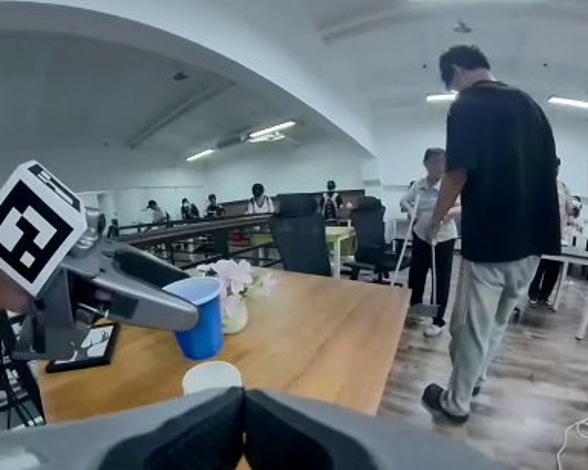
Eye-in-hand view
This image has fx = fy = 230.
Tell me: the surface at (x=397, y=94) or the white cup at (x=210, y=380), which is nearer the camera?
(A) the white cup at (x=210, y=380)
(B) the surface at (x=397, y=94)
(A) the white cup at (x=210, y=380)
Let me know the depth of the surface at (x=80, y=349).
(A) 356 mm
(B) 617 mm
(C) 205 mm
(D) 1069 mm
(A) 356 mm
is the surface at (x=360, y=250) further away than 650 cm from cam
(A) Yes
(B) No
(B) No
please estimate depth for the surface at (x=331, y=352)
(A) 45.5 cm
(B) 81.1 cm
(A) 45.5 cm
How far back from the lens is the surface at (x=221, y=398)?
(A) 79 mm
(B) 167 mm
(A) 79 mm
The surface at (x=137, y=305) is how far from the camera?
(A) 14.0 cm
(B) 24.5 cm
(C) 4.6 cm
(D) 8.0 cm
(A) 14.0 cm
